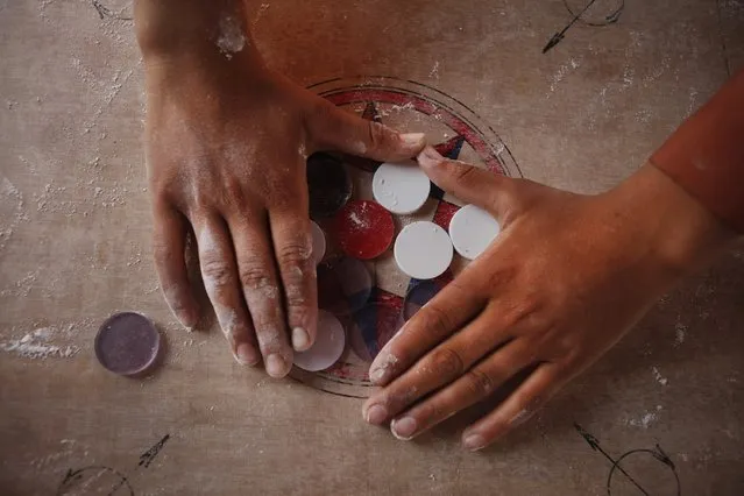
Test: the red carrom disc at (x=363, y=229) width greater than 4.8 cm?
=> No
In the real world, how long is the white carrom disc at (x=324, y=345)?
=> The real-world length of the white carrom disc at (x=324, y=345) comes to approximately 3.2 cm.
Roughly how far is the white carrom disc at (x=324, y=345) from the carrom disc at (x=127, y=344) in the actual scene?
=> Straight-line distance, the white carrom disc at (x=324, y=345) to the carrom disc at (x=127, y=344): 10.6 cm.
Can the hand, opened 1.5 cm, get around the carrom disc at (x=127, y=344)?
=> No
